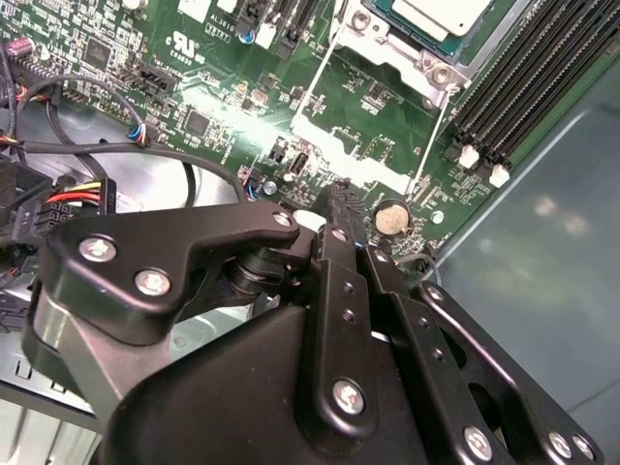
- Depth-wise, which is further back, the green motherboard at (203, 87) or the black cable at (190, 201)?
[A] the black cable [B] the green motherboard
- [A]
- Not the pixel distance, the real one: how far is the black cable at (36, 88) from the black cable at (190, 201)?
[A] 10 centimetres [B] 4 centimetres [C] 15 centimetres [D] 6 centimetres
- [A]
